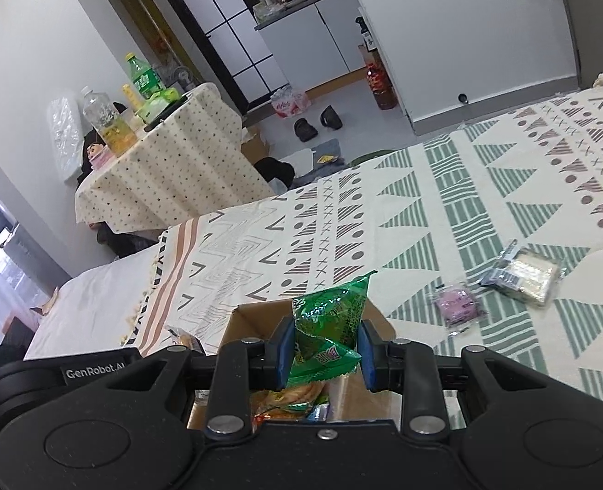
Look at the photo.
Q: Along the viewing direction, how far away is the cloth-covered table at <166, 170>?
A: 83.4 cm
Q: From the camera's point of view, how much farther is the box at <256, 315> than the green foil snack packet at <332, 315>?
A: 22.2 cm
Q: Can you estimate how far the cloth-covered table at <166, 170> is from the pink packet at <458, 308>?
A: 77.4 cm
